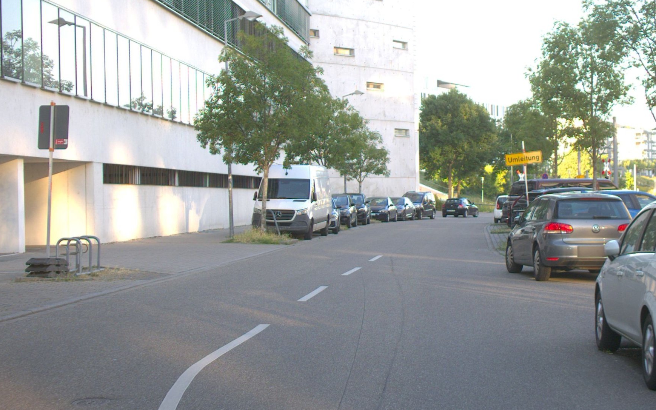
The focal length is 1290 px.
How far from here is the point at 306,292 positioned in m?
20.0

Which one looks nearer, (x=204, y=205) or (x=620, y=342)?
(x=620, y=342)

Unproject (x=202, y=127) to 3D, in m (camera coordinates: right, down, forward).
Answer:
(-4.74, -2.93, 48.97)

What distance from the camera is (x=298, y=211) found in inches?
1681

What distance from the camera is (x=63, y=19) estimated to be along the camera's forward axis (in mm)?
32491

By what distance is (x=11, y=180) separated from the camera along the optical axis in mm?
31019

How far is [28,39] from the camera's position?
30204mm

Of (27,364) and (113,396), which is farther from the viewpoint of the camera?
(27,364)

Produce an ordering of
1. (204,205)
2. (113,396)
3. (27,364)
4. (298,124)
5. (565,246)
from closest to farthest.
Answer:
(113,396) < (27,364) < (565,246) < (298,124) < (204,205)

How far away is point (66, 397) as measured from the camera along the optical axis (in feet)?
32.1

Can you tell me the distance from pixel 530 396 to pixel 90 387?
3.45 meters

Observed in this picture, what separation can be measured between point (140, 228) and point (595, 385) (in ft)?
99.9

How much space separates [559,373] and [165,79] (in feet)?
108

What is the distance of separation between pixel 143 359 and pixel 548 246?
11.3 metres

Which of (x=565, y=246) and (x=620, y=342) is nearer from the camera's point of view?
(x=620, y=342)

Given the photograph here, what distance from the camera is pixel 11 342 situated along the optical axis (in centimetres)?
1348

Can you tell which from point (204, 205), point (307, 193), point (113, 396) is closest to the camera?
point (113, 396)

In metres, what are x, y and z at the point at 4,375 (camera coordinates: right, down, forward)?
(-2.75, 1.44, 10.99)

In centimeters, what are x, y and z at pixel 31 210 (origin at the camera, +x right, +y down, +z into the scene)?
(-712, 12, 3102)

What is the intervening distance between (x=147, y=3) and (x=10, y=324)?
88.2ft

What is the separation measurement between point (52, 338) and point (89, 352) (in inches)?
51.2

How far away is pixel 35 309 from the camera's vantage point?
1690 cm

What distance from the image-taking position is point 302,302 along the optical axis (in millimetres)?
18143
